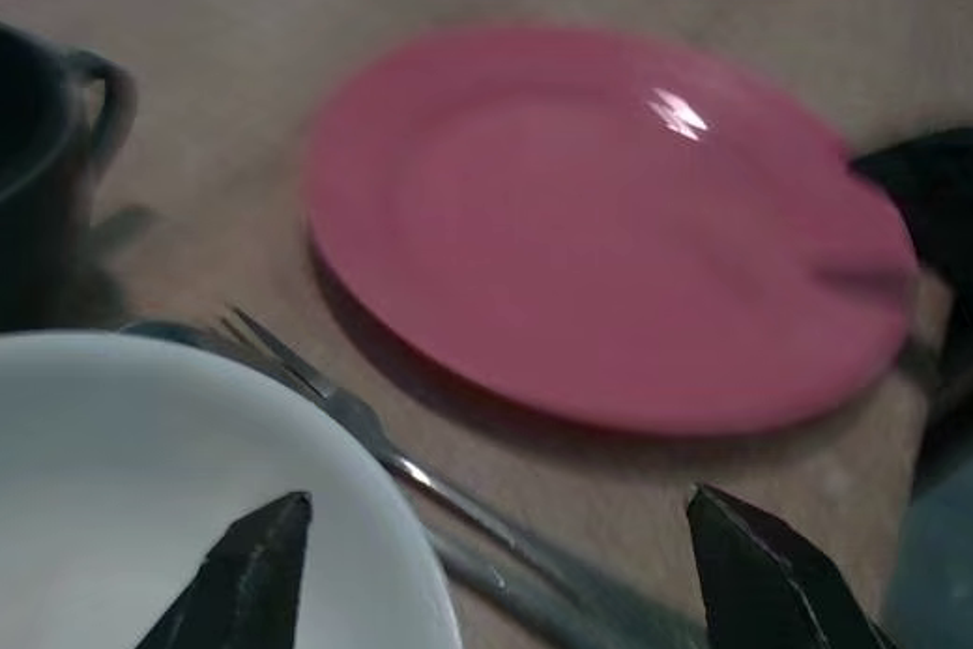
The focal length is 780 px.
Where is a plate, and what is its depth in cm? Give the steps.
Location: (599, 221)
Edge pixels: (308, 162), (910, 296)
Apparent size = sqrt((910 - 308)^2 + (296 - 162)^2) = 617 px
Physical size ≈ 20.5 cm
Depth = focal length * physical size / apparent size = 780 * 20.5 / 617 = 25.9 cm
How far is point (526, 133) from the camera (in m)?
0.31
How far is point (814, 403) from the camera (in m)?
0.23
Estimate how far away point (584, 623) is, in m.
0.19
